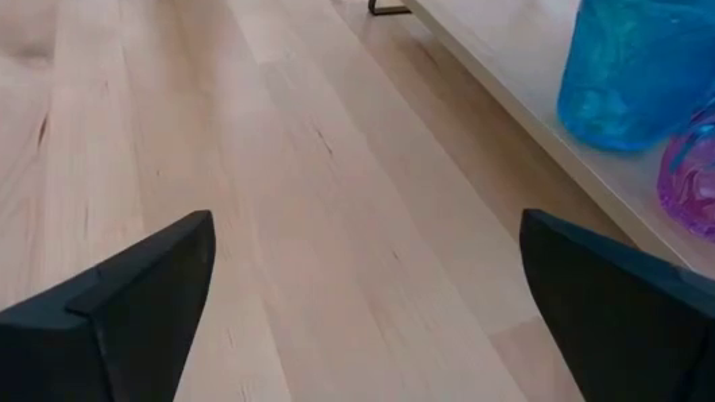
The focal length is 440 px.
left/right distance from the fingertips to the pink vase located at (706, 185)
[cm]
15.2 cm to the right
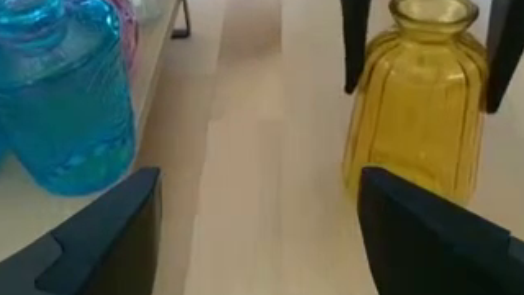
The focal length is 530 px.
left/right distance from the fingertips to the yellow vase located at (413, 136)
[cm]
8.3 cm to the right
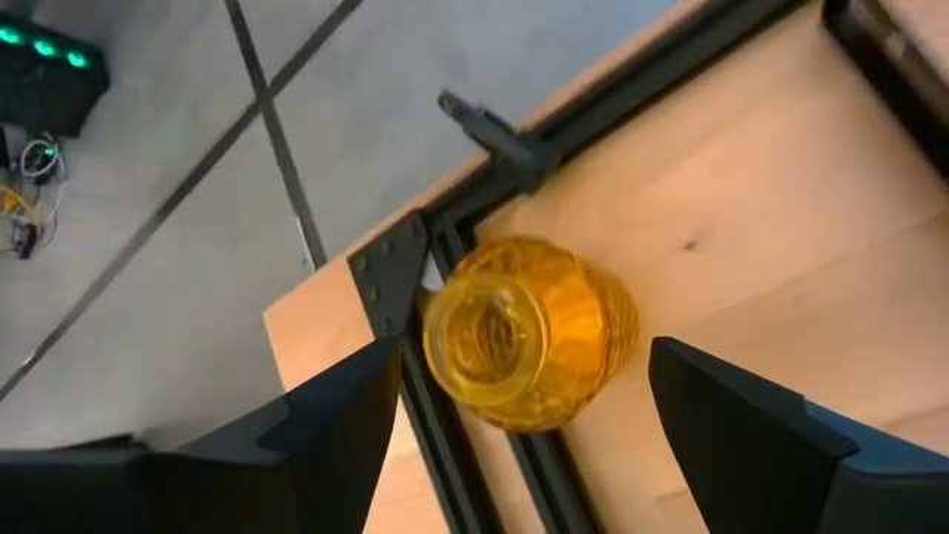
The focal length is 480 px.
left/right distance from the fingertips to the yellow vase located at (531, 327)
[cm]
0.7 cm to the right
